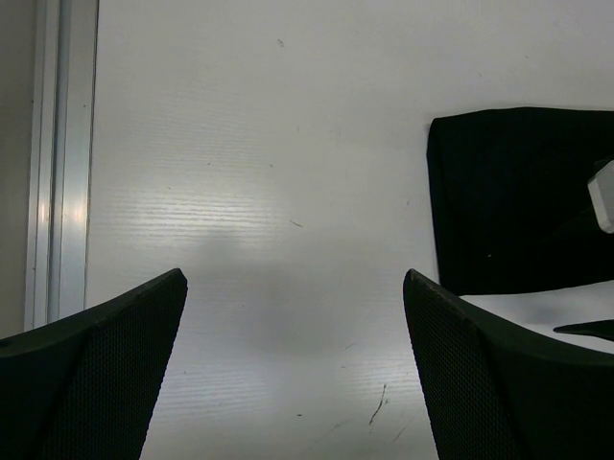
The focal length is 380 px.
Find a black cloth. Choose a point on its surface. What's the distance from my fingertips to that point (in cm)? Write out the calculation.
Where the fingertips would meet: pixel (291, 275), depth ≈ 14.9 cm
Black cloth: pixel (510, 170), depth ≈ 39.9 cm
Ahead = object depth - fingertip depth = 39.9 - 14.9 = 25.0 cm
Right of the fingertips ≈ 22.3 cm
Down from the fingertips ≈ -8.4 cm
Straight-line distance = √(ahead² + right² + down²) = √(25.0² + 22.3² + (-8.4)²) = 34.5 cm
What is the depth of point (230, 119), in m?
0.336
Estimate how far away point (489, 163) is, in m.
0.393
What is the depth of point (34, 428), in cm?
6.8
